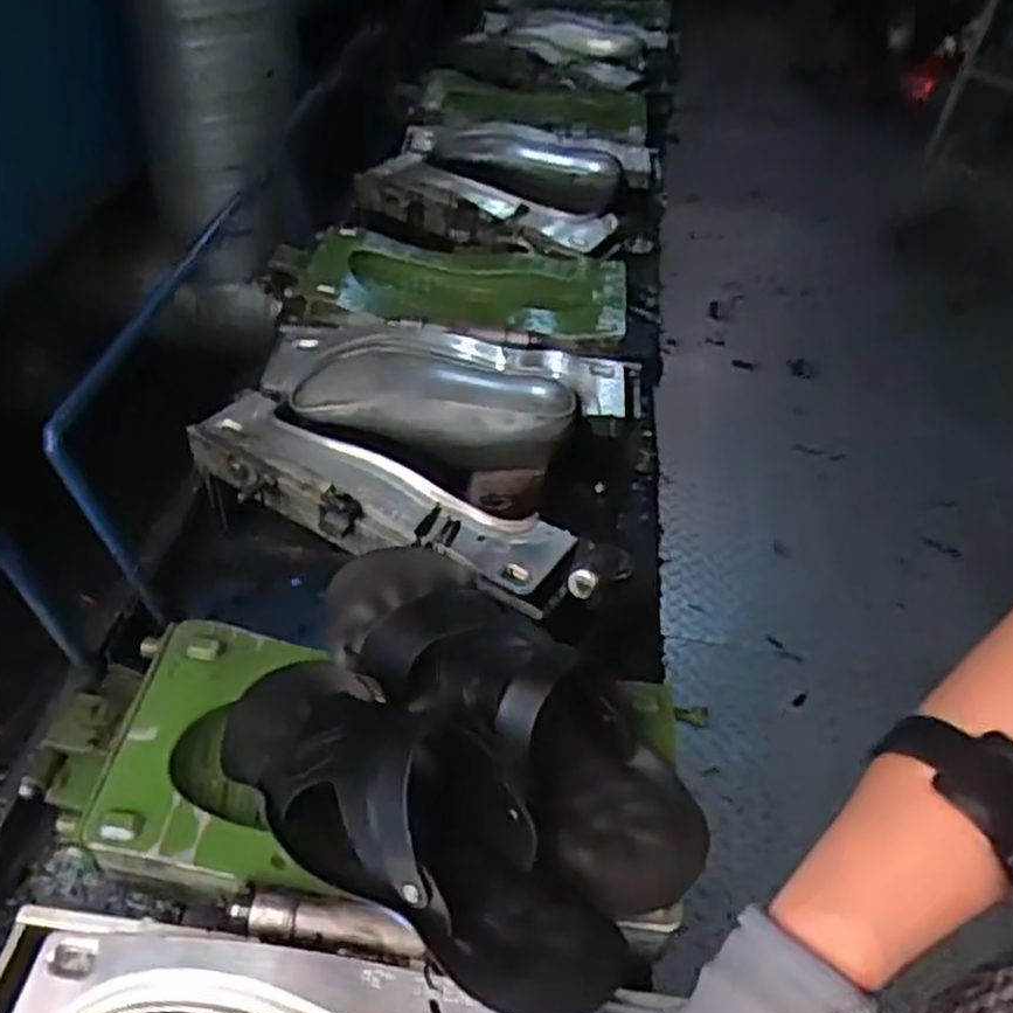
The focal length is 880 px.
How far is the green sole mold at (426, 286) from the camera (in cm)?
101.6
